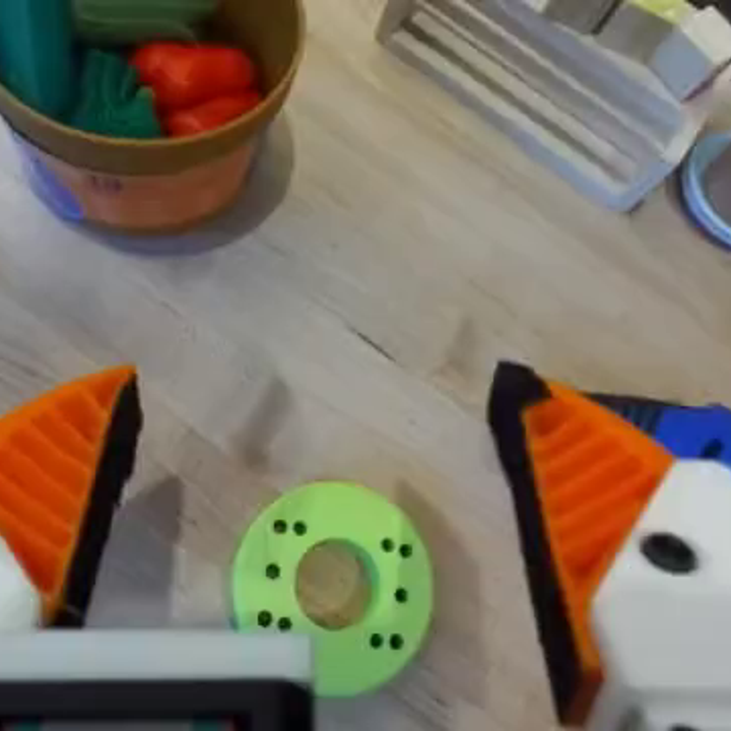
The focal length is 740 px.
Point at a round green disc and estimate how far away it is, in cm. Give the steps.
Pixel: (331, 579)
Opposite edges: (256, 518), (417, 649)
Size in pixels = √((417 - 256)² + (649 - 518)²) = 208 px
Physical size ≈ 8.7 cm
Distance from the camera = focal length × physical size / size in pixels = 740 × 8.7 / 208 = 31.0 cm
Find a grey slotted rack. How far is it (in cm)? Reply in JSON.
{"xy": [557, 82], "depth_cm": 42.0}
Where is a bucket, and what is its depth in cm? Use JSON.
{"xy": [139, 122], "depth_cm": 32.4}
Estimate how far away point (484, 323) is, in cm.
39.6
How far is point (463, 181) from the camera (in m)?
0.42
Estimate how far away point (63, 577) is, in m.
0.15
